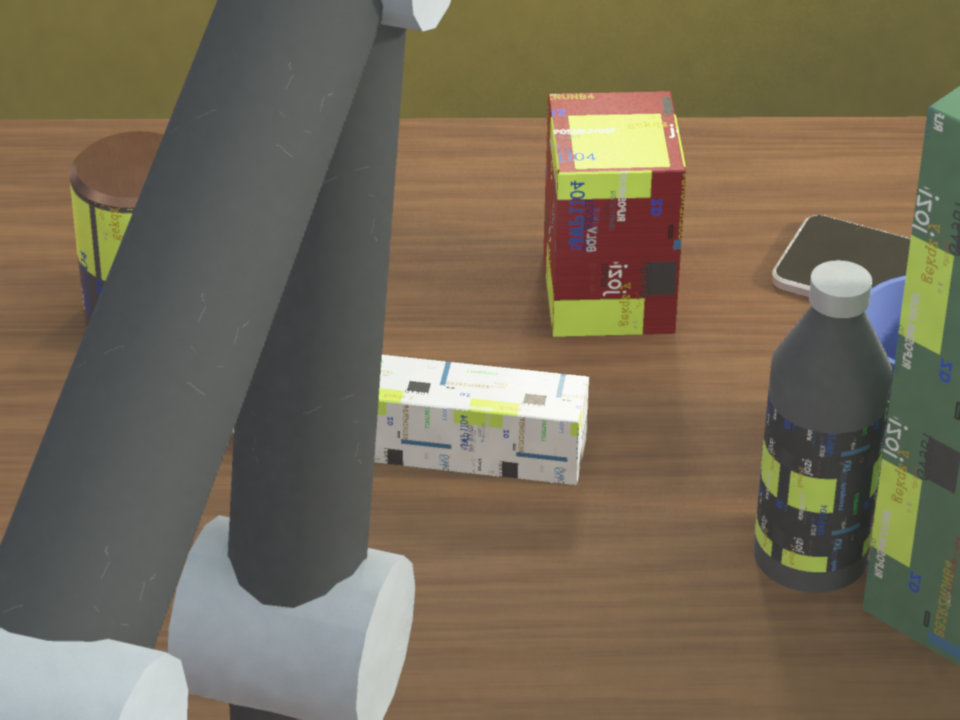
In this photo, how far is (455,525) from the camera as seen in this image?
151.8cm

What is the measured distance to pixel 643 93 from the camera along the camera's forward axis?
163.7 cm

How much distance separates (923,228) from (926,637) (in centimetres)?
24.5

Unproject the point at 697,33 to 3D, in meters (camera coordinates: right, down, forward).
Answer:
(0.168, -0.252, 2.165)

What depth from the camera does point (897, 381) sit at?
4.493 feet

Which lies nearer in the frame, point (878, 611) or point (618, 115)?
point (878, 611)

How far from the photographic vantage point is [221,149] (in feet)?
3.29

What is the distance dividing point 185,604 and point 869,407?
1.282ft

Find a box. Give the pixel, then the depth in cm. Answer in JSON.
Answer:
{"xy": [613, 213], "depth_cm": 159.2}

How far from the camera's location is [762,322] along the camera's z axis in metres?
1.66

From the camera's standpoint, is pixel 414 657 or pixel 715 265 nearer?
pixel 414 657

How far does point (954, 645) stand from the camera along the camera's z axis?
1.43m

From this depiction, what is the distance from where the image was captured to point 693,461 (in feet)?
5.12

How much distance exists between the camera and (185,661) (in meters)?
1.20

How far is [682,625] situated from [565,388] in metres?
0.16

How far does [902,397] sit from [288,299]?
37.5 centimetres

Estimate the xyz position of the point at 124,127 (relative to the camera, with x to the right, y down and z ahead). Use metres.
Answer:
(-0.229, -0.150, 1.813)

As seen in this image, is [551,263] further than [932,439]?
Yes
